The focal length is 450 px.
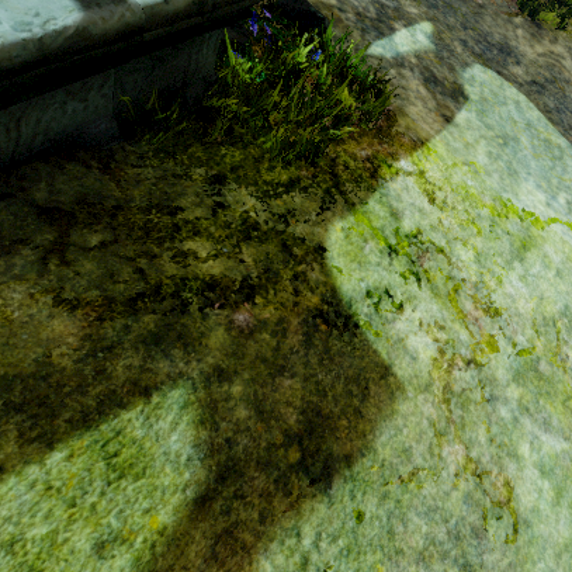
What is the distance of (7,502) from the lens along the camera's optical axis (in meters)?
1.67

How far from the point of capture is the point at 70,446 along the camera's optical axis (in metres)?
1.80

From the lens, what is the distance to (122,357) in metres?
2.00

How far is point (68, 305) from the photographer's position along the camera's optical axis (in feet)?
6.53

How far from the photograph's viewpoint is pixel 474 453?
101 inches

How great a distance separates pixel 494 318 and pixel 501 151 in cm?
233

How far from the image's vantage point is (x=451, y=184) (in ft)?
12.7

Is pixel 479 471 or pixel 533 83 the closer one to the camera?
pixel 479 471

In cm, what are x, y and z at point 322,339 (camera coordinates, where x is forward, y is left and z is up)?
(251, -22, -29)

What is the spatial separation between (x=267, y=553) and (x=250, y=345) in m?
0.91

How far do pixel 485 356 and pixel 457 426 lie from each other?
63 centimetres

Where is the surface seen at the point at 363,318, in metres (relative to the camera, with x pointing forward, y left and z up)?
(2.72, -0.49, -0.19)

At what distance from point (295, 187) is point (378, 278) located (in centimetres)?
82

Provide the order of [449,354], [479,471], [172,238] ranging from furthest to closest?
[449,354] → [479,471] → [172,238]

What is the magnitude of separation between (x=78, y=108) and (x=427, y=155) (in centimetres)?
286

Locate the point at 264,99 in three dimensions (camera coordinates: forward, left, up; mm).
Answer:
(3230, 131, 1340)

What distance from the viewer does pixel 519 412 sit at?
9.36 ft

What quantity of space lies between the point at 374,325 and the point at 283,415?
0.85 m

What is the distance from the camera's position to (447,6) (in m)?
6.17

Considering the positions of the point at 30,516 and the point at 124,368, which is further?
the point at 124,368

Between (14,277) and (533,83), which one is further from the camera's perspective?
(533,83)

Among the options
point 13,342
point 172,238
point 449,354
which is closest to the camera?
point 13,342

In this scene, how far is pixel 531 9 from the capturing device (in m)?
6.67
